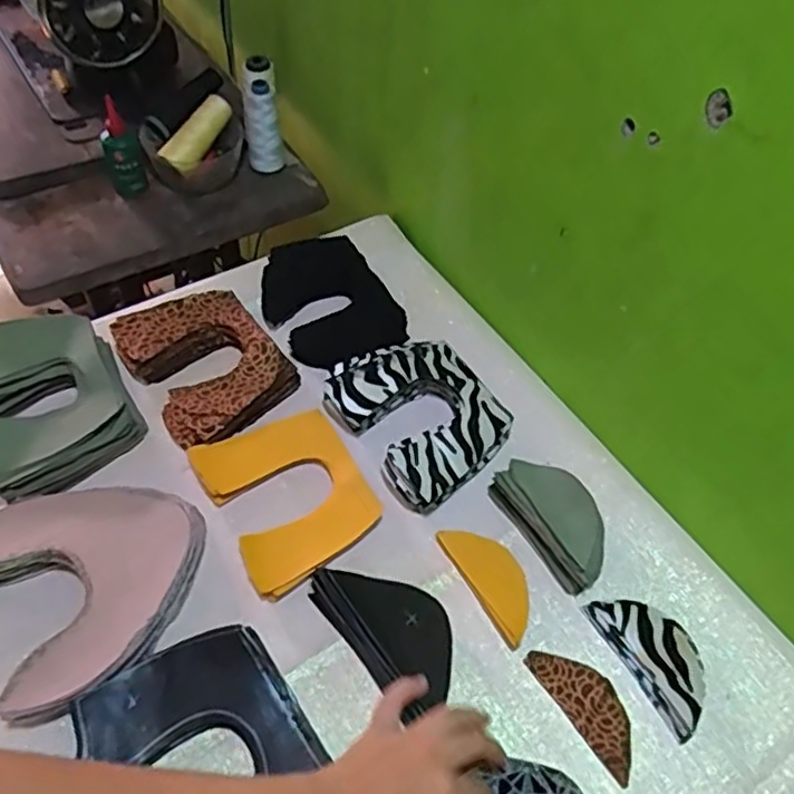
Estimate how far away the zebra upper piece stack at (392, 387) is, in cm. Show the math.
Endpoints: (341, 362), (452, 496)
Actual span ≈ 16.4 cm
Span in the image = √((452 − 341)² + (496 − 362)²) = 174 px
Focal length ≈ 710 px
Depth = focal length × actual span / span in the image = 710 × 16.4 / 174 = 66.9 cm
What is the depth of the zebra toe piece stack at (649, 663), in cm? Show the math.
Endpoints: (590, 601), (691, 738)
Actual span ≈ 13.6 cm
Span in the image = √((691 − 590)² + (738 − 601)²) = 170 px
Depth = focal length × actual span / span in the image = 710 × 13.6 / 170 = 56.8 cm
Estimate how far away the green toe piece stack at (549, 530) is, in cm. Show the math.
Endpoints: (511, 459), (601, 572)
Actual span ≈ 12.5 cm
Span in the image = √((601 − 511)² + (572 − 459)²) = 144 px
Depth = focal length × actual span / span in the image = 710 × 12.5 / 144 = 61.6 cm
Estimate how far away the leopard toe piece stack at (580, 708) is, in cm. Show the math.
Endpoints: (528, 653), (628, 781)
Actual span ≈ 12.6 cm
Span in the image = √((628 − 528)² + (781 − 653)²) = 162 px
Depth = focal length × actual span / span in the image = 710 × 12.6 / 162 = 55.2 cm
